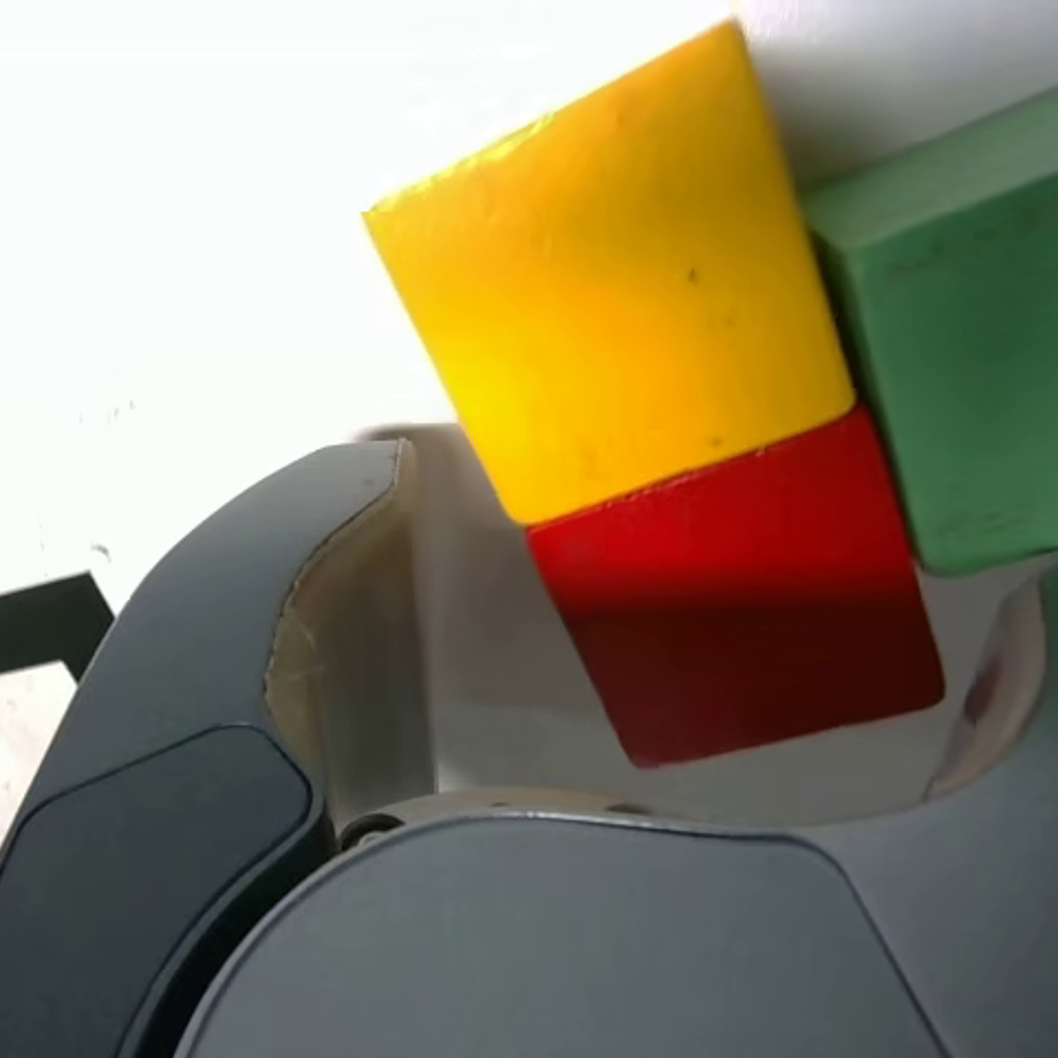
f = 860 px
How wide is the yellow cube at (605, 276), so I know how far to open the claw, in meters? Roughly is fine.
0.04
